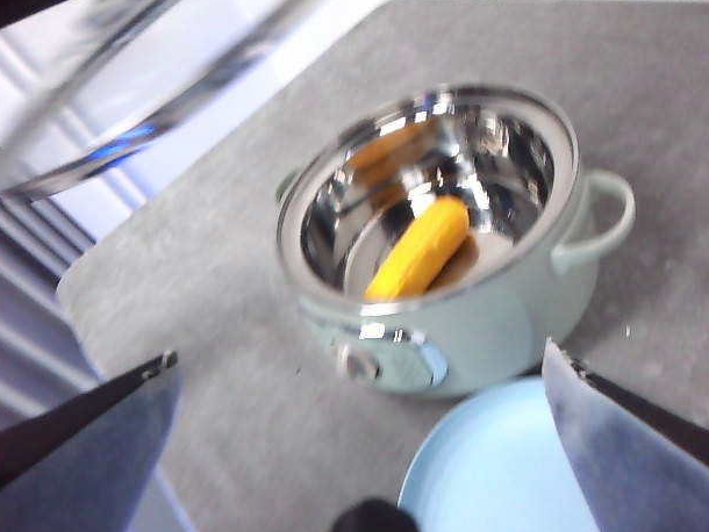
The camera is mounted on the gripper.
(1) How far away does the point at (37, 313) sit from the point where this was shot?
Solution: 145.3 centimeters
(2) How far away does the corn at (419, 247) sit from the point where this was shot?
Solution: 42.6 centimeters
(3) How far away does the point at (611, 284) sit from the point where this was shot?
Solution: 43.0 centimeters
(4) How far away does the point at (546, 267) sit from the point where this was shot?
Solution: 33.0 centimeters
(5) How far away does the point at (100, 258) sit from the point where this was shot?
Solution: 78.3 centimeters
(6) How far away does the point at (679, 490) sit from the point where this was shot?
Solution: 5.5 centimeters
